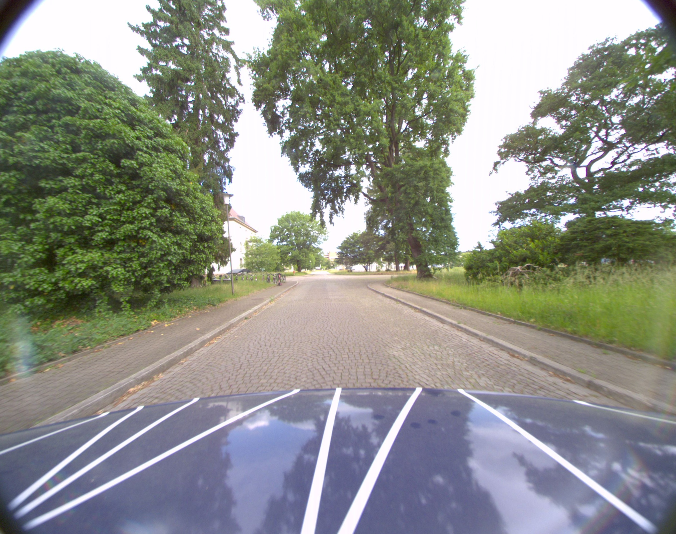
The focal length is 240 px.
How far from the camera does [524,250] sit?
1240 cm

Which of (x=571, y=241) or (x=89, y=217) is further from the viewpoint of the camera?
(x=571, y=241)

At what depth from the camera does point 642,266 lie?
9.19 metres

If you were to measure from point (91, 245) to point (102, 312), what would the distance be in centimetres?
162

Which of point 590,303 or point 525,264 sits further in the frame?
point 525,264

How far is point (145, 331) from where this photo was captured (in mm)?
6040

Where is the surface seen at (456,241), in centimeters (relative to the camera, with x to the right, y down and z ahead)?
(1140, -270, 2306)

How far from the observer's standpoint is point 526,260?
1234 cm

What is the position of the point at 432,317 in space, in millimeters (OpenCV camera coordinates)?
(2925, 1488, 7432)

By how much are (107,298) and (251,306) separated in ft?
17.8

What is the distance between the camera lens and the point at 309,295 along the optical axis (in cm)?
1442

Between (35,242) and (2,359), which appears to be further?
(35,242)

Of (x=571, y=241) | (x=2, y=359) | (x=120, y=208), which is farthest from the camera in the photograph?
(x=571, y=241)

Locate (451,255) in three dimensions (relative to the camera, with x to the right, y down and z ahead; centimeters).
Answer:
(906, -118, 1927)

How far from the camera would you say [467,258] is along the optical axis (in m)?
15.4

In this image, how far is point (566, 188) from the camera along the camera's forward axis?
1475 centimetres

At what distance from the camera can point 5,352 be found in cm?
393

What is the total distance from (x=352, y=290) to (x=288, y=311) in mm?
8842

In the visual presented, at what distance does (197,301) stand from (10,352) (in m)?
6.60

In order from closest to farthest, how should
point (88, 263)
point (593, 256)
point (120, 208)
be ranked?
point (88, 263), point (120, 208), point (593, 256)

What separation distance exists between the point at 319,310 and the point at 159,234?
5.63 meters

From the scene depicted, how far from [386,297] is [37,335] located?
469 inches

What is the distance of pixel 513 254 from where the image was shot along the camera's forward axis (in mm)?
12439
